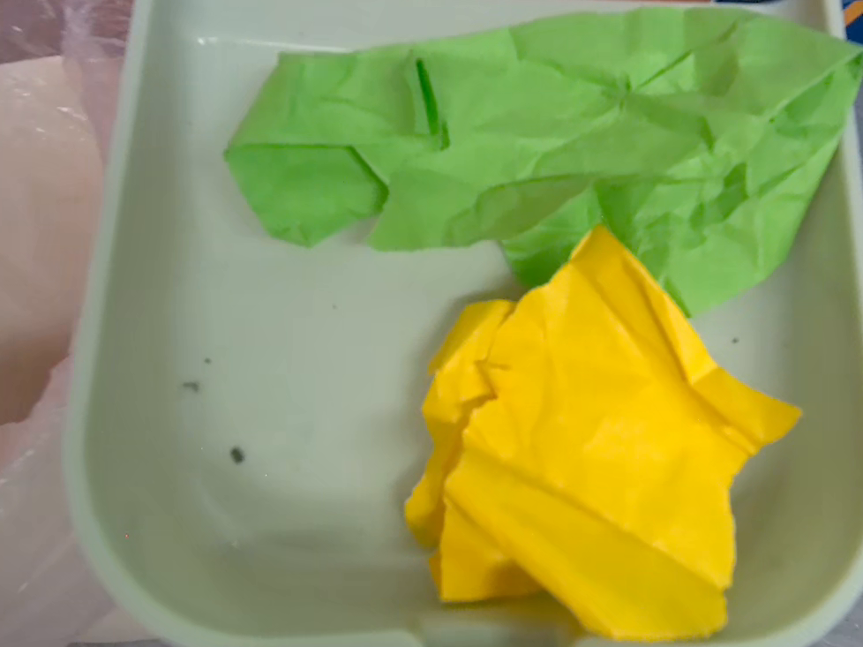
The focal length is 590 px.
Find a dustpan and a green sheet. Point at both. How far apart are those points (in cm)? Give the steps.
Dustpan: pixel (252, 397), depth ≈ 11.0 cm
Green sheet: pixel (673, 112), depth ≈ 11.3 cm
Difference across the image ≈ 9.4 cm
Depth difference = 11.3 - 11.0 = 0.3 cm
Straight-line distance = √(difference across the image² + depth difference²) = √(9.4² + 0.3²) = 9.4 cm
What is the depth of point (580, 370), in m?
0.091
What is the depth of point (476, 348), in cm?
9.8
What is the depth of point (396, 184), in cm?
11.3
